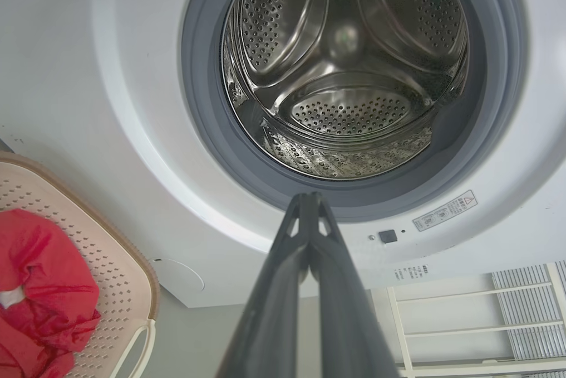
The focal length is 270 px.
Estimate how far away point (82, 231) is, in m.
0.359
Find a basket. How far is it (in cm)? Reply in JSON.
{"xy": [14, 187], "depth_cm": 31.0}
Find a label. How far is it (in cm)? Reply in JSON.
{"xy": [464, 202], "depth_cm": 33.8}
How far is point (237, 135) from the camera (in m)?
0.387
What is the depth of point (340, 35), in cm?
61.6
